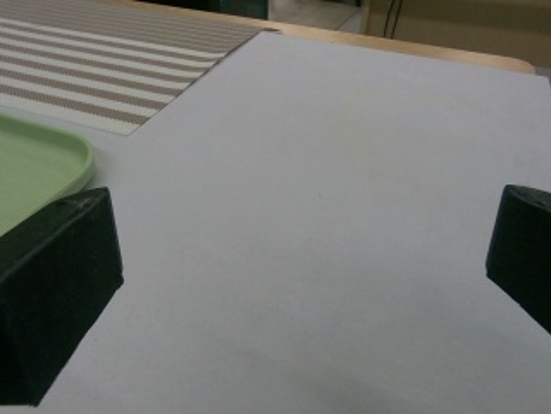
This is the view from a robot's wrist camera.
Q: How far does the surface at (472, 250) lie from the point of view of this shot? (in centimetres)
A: 17.8 cm
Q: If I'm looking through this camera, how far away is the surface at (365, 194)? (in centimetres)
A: 20.8 cm
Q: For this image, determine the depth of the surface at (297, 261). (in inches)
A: 6.8 in
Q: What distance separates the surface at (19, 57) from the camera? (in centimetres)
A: 34.1 cm
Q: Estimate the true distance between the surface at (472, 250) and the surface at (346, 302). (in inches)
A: 2.8 in
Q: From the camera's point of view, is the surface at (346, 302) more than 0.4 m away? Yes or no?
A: no
